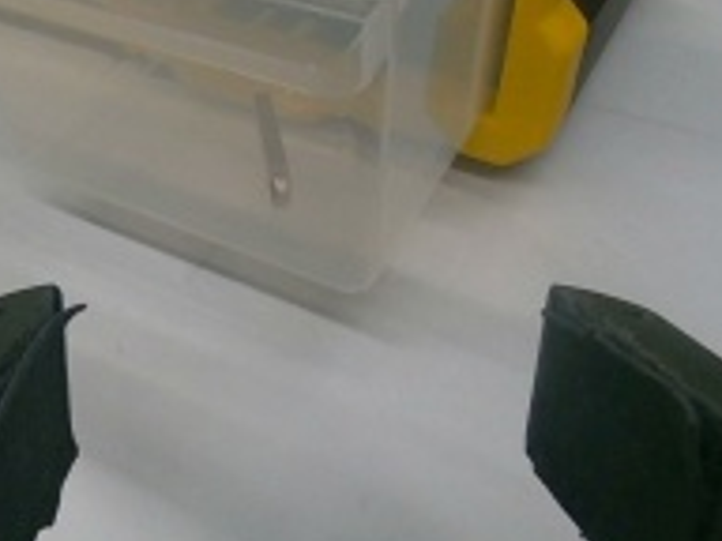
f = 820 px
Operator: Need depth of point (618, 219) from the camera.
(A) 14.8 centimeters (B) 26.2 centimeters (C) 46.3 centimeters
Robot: (B)
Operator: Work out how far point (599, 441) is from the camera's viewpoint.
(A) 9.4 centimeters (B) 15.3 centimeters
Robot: (A)
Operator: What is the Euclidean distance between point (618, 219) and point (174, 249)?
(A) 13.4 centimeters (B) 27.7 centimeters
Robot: (A)
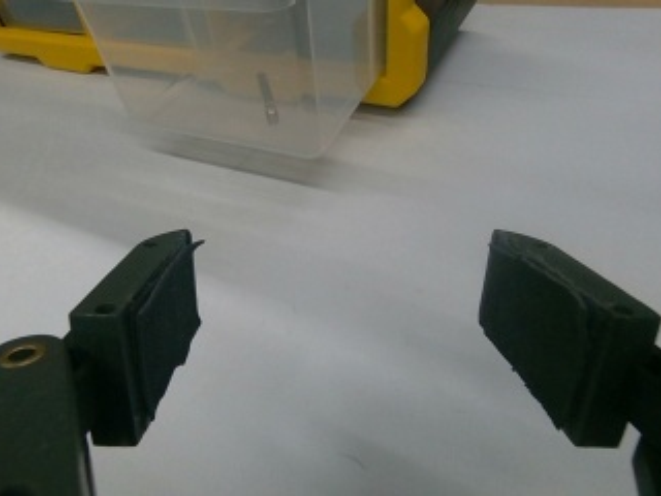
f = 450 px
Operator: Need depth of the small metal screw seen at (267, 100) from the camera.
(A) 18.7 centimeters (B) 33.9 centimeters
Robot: (A)
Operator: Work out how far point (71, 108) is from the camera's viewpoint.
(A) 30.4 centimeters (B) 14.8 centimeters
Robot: (A)
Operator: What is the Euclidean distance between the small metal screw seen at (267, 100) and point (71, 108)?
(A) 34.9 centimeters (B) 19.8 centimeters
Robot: (B)
